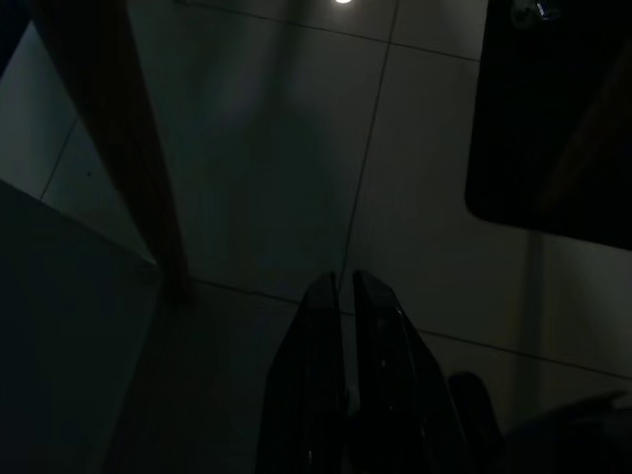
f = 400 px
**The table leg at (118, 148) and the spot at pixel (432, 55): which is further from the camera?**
The spot at pixel (432, 55) lies farther out.

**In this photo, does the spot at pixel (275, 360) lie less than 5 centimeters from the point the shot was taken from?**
No

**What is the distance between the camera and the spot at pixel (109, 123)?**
It's 28.8 centimeters away.

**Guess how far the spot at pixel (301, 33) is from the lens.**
About 88.7 centimeters from the camera.

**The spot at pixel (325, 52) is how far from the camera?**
Estimated at 87.2 centimeters.

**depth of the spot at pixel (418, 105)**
I'd estimate 83.3 centimeters.

